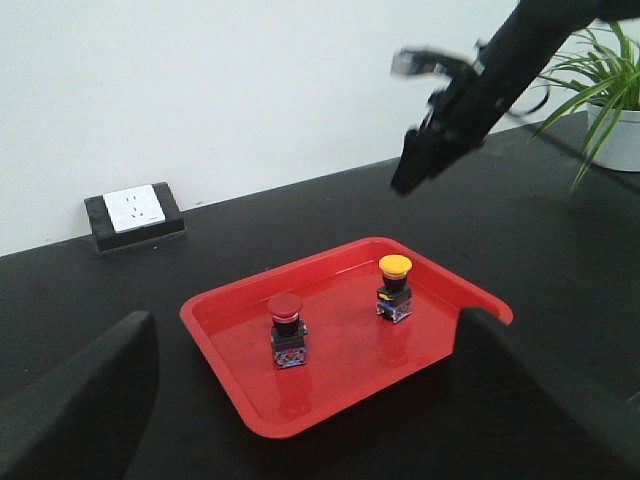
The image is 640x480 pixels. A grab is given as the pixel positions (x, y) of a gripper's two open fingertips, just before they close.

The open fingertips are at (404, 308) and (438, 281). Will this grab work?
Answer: No

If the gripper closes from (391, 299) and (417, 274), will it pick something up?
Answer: Yes

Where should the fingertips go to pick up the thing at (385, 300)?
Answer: [[371, 283], [419, 284]]

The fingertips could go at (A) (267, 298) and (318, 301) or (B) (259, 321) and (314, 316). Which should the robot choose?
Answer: B

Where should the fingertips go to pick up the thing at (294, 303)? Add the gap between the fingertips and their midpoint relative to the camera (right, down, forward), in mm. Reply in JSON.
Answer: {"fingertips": [[258, 337], [315, 317]], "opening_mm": 68, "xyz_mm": [-27, 117, 536]}

